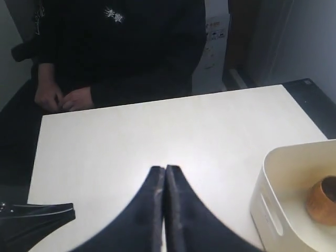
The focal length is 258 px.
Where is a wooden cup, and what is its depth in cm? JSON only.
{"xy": [321, 199], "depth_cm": 45.7}
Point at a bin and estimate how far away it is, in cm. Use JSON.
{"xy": [273, 210], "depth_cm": 39.4}
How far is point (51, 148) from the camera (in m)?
0.632
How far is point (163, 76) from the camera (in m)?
0.803
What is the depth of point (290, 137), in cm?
63.6
